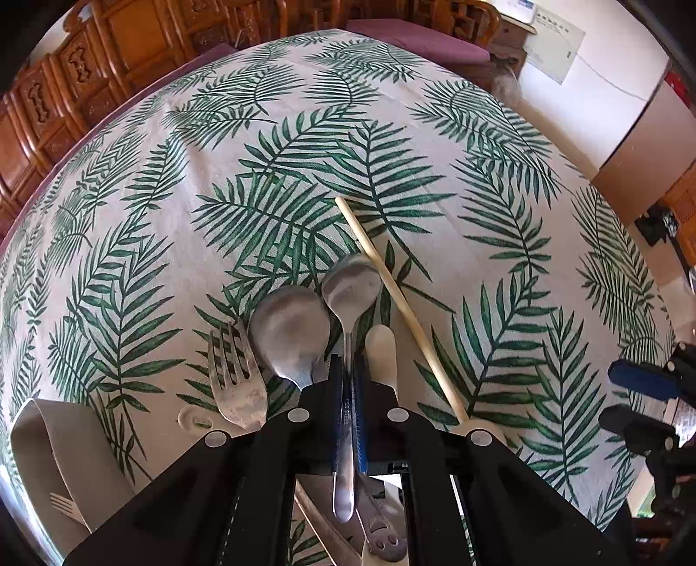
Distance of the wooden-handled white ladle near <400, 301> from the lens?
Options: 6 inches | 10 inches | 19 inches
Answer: 6 inches
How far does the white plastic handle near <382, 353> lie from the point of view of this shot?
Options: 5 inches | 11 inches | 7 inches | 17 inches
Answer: 5 inches
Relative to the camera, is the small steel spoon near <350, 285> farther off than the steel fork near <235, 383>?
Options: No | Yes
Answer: Yes
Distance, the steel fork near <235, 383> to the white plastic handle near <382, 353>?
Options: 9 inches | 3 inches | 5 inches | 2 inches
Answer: 3 inches
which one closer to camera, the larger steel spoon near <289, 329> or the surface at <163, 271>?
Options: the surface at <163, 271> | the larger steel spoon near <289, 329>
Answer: the larger steel spoon near <289, 329>
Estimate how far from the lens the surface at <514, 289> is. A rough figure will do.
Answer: 6 inches.
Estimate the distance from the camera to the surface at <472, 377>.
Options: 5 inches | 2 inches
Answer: 5 inches
